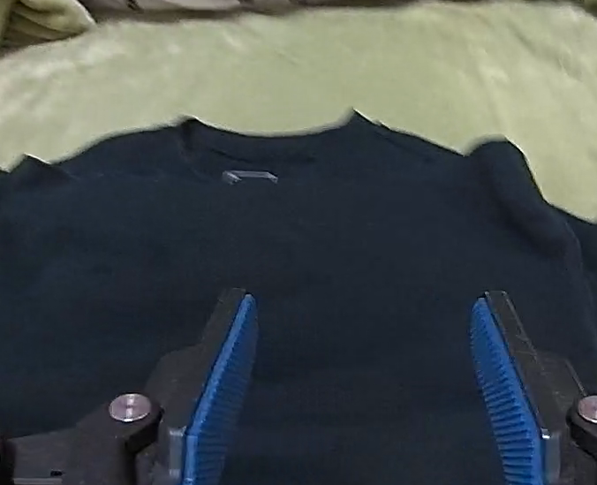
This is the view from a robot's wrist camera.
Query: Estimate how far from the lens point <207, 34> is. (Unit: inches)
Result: 25.1in
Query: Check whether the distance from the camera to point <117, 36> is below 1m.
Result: yes
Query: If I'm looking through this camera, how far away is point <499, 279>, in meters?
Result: 0.322m
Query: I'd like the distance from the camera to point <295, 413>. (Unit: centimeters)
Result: 29.3cm
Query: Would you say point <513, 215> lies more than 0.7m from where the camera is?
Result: no
